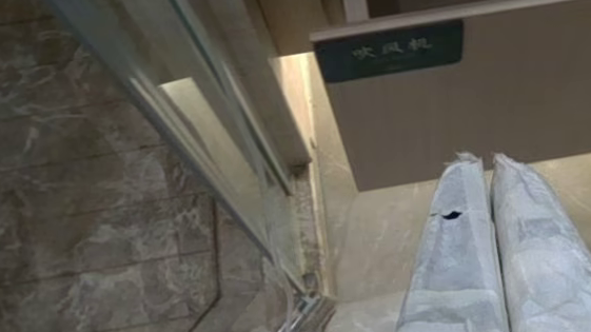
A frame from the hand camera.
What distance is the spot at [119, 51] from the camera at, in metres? 0.372 metres
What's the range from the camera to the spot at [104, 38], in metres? 0.357 metres
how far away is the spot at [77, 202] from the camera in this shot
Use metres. 0.921 metres
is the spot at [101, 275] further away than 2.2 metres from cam No
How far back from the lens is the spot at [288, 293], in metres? 0.780 metres
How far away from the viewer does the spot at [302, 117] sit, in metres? 0.858 metres
